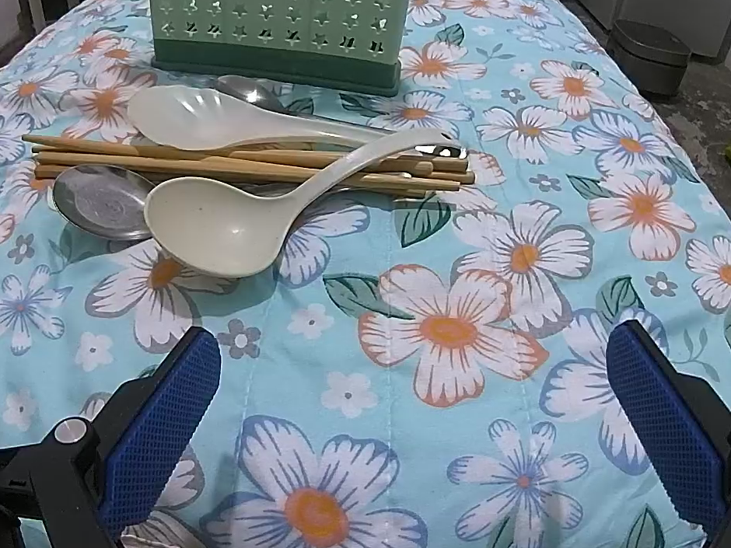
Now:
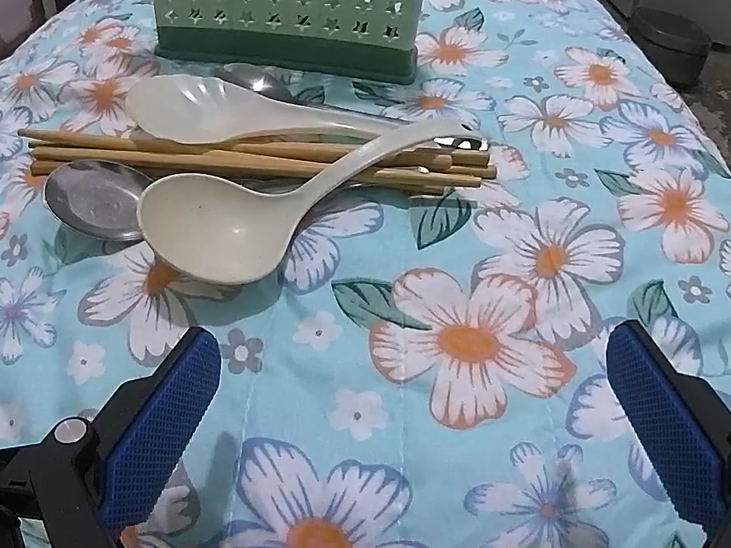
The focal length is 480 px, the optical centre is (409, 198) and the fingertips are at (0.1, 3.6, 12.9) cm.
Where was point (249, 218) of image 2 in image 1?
[246, 218]
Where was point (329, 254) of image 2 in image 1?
[320, 252]
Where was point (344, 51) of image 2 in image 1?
[331, 65]
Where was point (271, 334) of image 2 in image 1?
[267, 324]
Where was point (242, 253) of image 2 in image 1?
[240, 250]
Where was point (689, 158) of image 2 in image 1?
[658, 164]
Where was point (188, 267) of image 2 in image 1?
[192, 261]
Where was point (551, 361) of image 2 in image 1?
[525, 347]
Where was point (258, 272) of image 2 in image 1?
[255, 267]
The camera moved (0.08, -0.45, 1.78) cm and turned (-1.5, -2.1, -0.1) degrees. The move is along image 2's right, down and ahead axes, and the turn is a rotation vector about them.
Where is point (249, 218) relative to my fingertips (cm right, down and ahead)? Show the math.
Match in image 1: (246, 218)
Lens distortion: small
Without the rotation = (246, 218) rotated by (1.5, 2.1, 0.1) degrees = (265, 205)
Shift in x = 265 - 249 = 16 px
Pixels from centre = 265 - 409 = -144 px
Depth = (focal length * move right - pixels from centre * move ahead) / shift = (480 * 0.08 - (-144) * 1.78) / 16 = (38.4 - (-256.32)) / 16 = 294.72 / 16 = 18.4 cm
Right of the camera ~ -6.4 cm
Down from the camera ~ 0.8 cm
Offset = (right, down, depth) - fingertips = (-6.4, 0.8, 18.4) - (0.1, 3.6, 12.9) = (-6.5, -2.8, 5.5) cm
Between the fingers? no
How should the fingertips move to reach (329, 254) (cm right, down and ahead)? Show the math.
Match in image 1: (320, 252)
Lens distortion: small
Without the rotation = (320, 252) rotated by (1.5, 2.1, 0.1) degrees = (338, 239)
Shift in y = 239 - 254 = -15 px
Pixels from centre = 239 - 198 = 41 px
Depth = (focal length * move down - pixels from centre * move ahead) / shift = (480 * (-0.45) - 41 * 1.78) / (-15) = (-216 - 72.98) / (-15) = -288.98 / (-15) = 19.3 cm
Right of the camera = (x - centre x) * depth / focal length = (329 - 409) * 19.3 / 480 = -3.2 cm
Down from the camera = (y - centre y) * depth / focal length = (254 - 198) * 19.3 / 480 = 2.3 cm
Offset = (right, down, depth) - fingertips = (-3.2, 2.3, 19.3) - (0.1, 3.6, 12.9) = (-3.3, -1.3, 6.4) cm
Between the fingers? no
